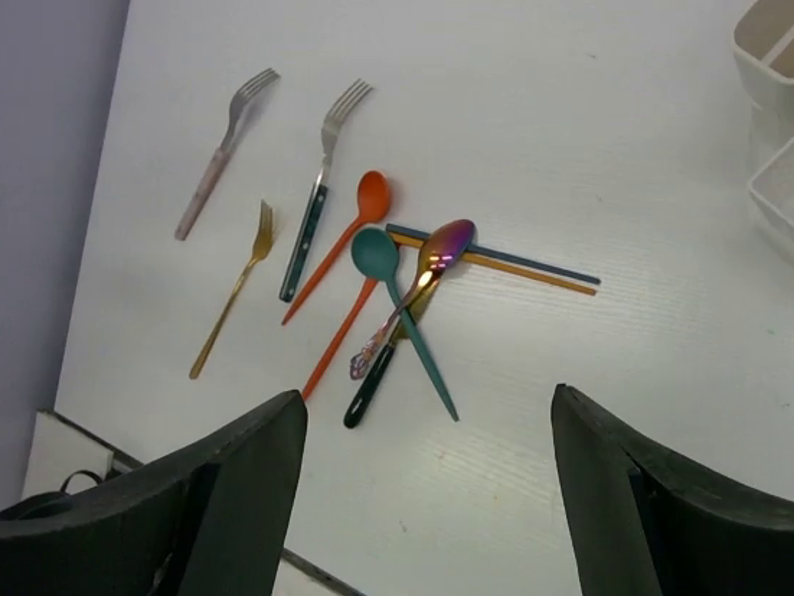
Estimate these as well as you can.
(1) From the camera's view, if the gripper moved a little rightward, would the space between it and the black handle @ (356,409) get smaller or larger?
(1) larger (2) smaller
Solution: (1)
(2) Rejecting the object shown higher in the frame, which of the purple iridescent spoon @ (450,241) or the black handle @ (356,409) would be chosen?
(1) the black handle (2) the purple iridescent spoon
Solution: (1)
